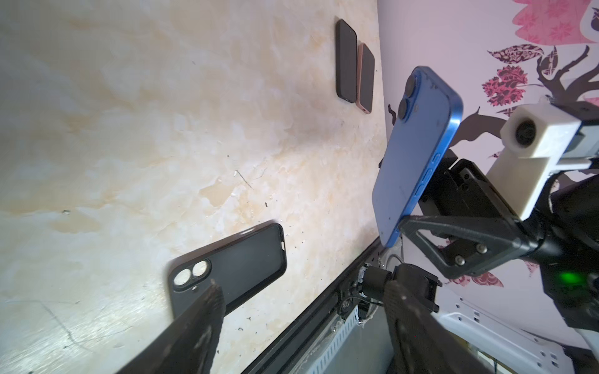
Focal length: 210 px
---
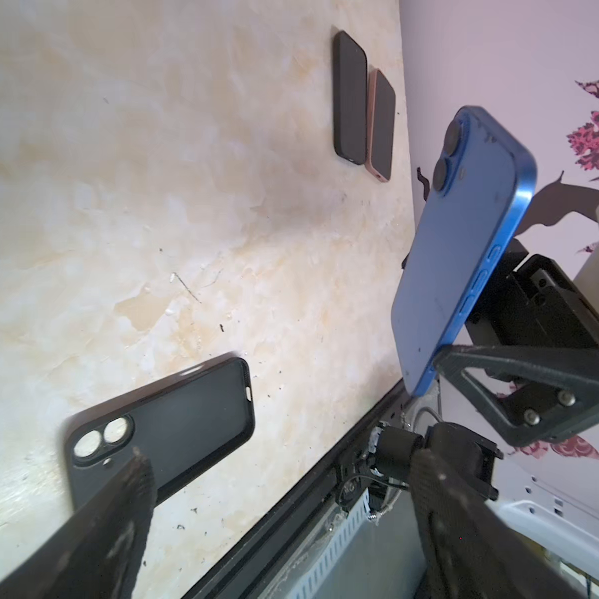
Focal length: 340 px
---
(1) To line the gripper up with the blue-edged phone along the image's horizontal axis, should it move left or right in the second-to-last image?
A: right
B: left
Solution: A
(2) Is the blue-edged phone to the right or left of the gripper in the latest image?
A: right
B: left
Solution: A
